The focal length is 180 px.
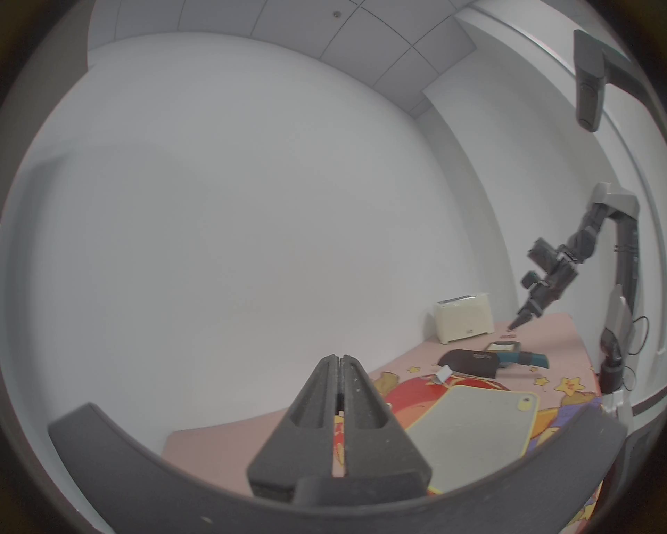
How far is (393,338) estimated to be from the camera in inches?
24.99

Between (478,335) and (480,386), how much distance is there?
0.392 metres

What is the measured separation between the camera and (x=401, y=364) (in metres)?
0.558

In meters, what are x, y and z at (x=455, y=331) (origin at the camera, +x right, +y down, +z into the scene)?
(0.472, 0.261, 0.620)

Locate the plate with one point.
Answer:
(502, 347)

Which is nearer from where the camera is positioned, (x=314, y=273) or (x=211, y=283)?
(x=211, y=283)

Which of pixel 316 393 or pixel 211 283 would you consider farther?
pixel 211 283

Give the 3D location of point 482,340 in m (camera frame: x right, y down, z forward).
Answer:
(0.547, 0.281, 0.540)

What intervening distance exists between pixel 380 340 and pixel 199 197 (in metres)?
0.711

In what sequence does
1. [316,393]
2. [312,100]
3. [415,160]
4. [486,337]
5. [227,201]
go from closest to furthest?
[316,393] < [227,201] < [486,337] < [312,100] < [415,160]

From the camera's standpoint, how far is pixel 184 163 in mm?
383

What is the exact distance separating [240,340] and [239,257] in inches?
8.01

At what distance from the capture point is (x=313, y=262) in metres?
0.539

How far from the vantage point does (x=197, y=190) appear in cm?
39.6

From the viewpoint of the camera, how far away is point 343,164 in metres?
0.726

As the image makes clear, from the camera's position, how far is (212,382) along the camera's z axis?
1.042 ft

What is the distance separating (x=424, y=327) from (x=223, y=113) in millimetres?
1191

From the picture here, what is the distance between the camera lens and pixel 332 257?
1.896 ft
